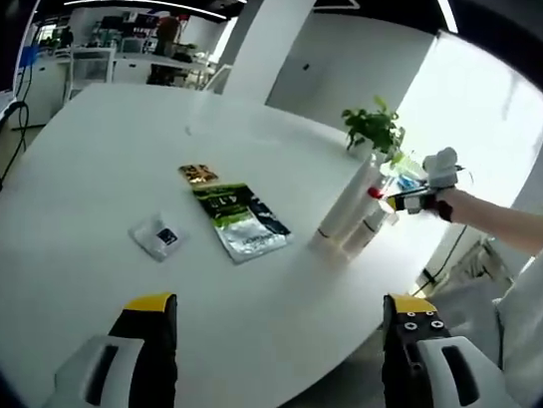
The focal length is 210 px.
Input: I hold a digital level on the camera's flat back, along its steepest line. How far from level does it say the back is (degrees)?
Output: around 57 degrees
